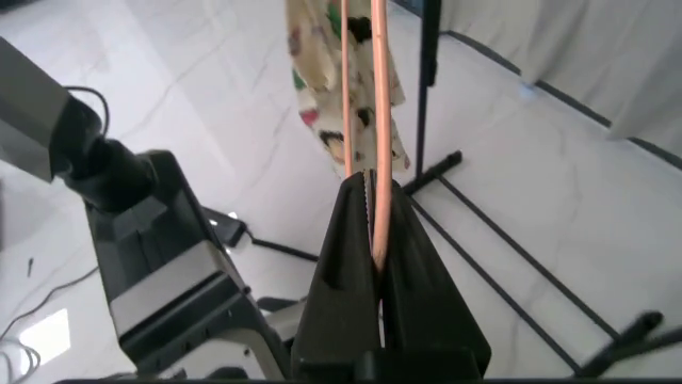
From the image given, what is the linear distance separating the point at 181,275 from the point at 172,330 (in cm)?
6.2

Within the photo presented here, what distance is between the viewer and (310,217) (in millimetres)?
1262

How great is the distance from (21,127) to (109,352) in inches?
39.11

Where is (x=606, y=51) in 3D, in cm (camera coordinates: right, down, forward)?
(93.2, -48.7, 116.6)

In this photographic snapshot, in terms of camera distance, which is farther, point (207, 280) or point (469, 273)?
point (469, 273)

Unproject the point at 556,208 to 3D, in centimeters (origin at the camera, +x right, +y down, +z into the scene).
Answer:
(72.8, 5.3, 112.8)

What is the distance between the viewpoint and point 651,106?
42.95 inches

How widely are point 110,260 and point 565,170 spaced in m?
1.347

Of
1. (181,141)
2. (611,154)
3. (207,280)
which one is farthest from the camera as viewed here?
(181,141)

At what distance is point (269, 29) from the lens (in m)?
1.992

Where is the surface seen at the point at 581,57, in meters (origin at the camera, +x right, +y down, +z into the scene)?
(0.900, -0.500, 1.247)

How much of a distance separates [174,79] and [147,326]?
1.797 metres

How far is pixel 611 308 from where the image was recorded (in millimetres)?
942

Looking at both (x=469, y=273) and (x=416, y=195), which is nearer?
(x=469, y=273)

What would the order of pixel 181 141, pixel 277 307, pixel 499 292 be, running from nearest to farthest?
pixel 277 307, pixel 499 292, pixel 181 141

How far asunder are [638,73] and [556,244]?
2.078 ft

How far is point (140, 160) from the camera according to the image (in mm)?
499

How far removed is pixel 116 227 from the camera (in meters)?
0.468

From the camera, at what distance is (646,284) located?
96.1cm

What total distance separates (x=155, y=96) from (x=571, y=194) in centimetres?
194.2

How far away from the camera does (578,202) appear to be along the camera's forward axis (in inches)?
44.42

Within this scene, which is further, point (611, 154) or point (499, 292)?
point (611, 154)

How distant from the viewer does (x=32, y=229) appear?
1.389 m
